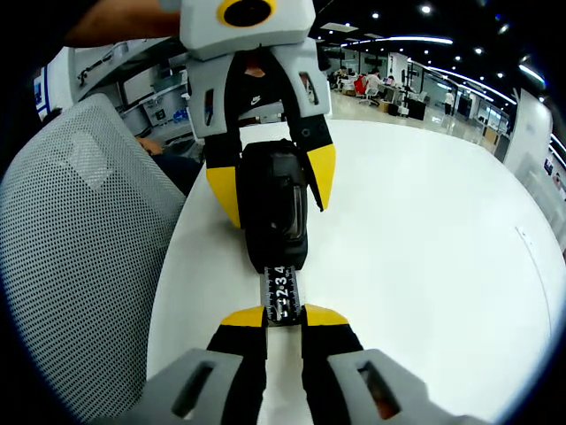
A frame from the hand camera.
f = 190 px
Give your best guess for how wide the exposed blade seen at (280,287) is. 0.9 inches
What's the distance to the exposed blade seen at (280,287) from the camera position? 5.0 inches
